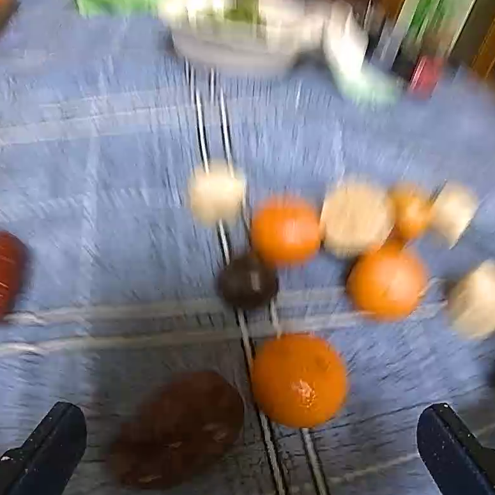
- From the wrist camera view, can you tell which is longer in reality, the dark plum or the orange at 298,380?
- The orange
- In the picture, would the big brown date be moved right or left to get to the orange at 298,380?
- Right
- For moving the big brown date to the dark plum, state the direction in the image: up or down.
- Up
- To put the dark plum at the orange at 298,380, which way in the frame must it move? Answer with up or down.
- Down
